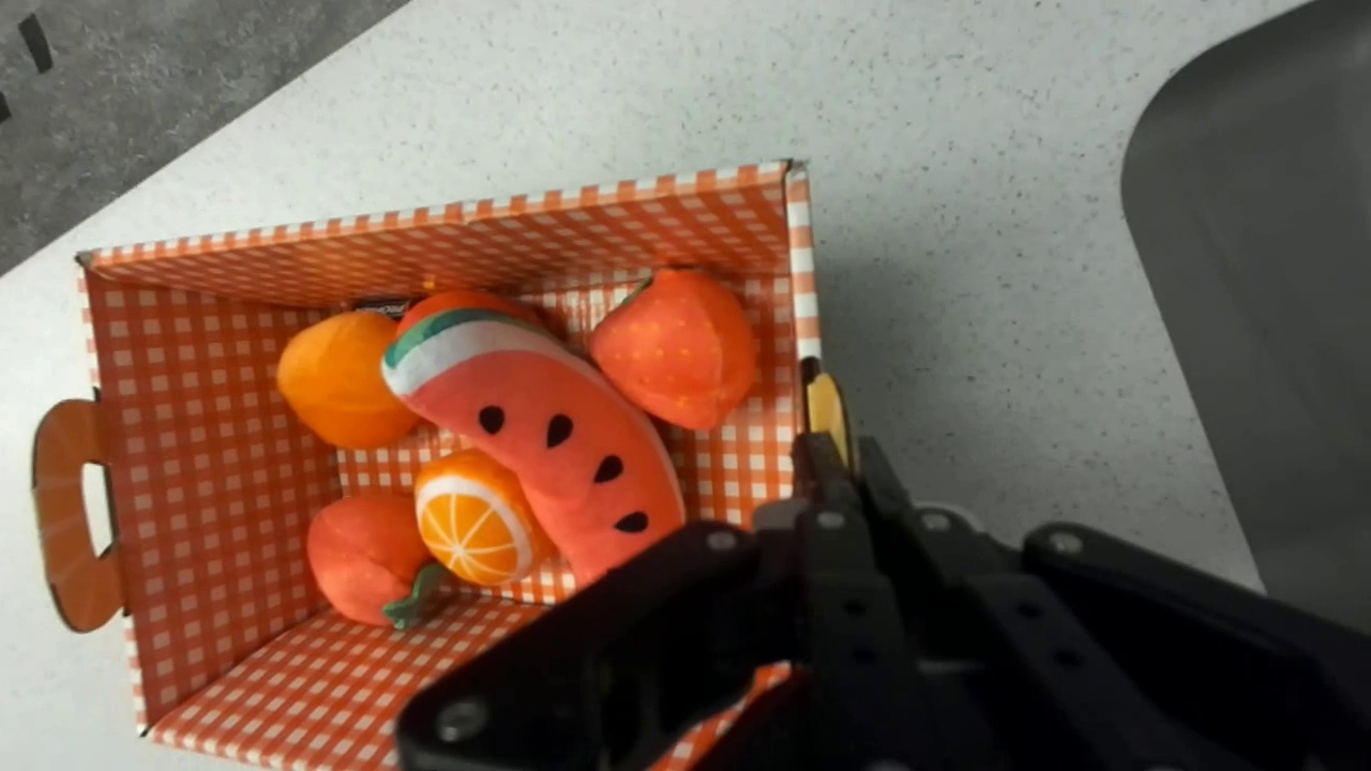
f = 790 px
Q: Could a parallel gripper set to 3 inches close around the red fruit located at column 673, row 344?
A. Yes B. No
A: A
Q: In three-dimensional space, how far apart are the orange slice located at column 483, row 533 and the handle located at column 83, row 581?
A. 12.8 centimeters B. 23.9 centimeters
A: A
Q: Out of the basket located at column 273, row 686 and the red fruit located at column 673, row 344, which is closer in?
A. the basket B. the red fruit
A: B
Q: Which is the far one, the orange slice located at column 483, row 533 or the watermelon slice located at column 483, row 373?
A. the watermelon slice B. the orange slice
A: B
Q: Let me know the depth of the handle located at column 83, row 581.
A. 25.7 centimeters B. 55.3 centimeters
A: A
